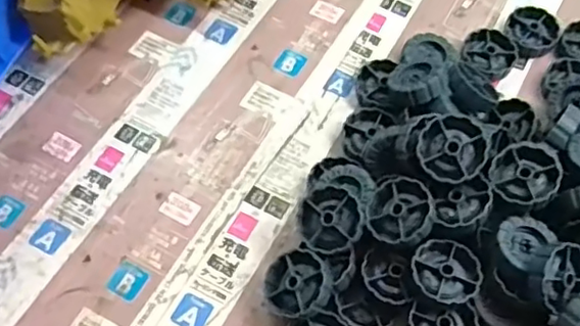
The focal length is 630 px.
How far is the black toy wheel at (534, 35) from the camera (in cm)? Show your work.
Opposite edges: (502, 30), (560, 30)
True span ≈ 4.2 cm
Apparent span = 560 − 502 = 58 px
Depth = focal length × true span ÷ apparent span = 630 × 4.2 ÷ 58 = 45.6 cm
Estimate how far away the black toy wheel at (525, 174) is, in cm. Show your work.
Opposite edges: (488, 173), (563, 173)
True span ≈ 4.4 cm
Apparent span = 563 − 488 = 75 px
Depth = focal length × true span ÷ apparent span = 630 × 4.4 ÷ 75 = 37.0 cm
